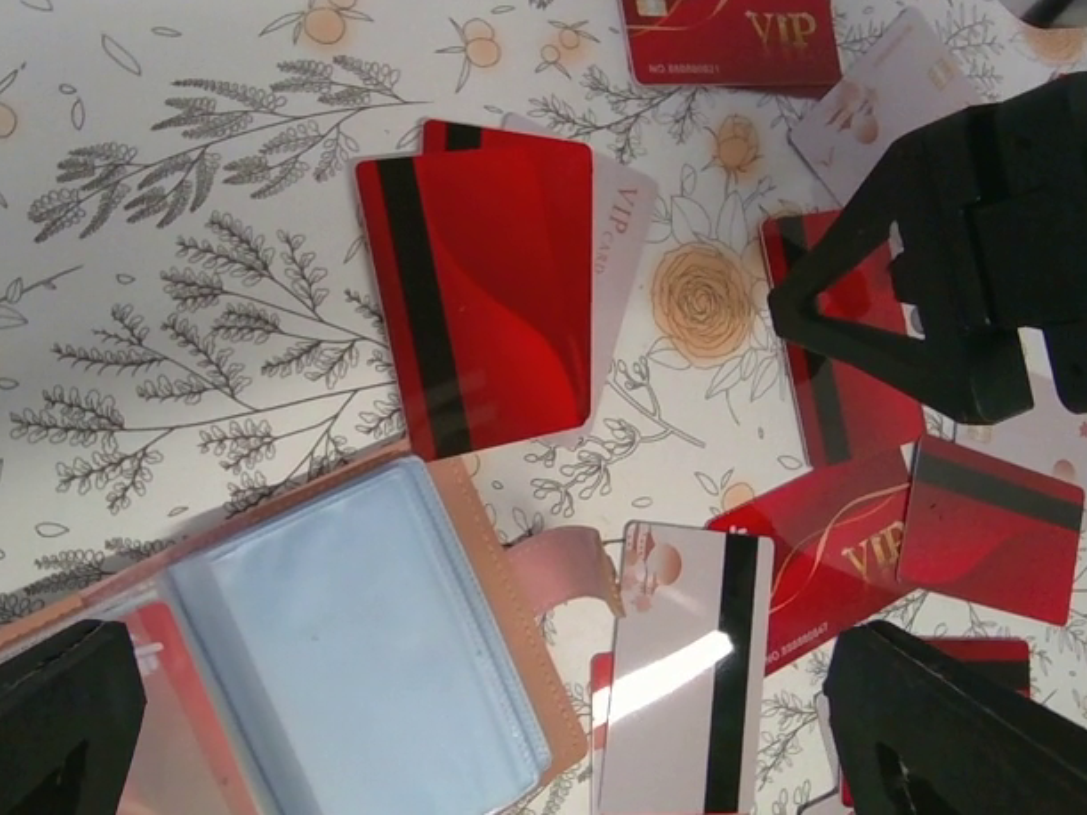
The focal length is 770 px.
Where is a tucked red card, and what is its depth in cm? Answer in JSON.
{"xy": [995, 513], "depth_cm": 28.1}
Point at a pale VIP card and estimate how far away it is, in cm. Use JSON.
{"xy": [901, 89], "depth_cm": 28.3}
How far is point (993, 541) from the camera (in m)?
0.280
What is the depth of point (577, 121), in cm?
24.0
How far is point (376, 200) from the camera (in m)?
0.215
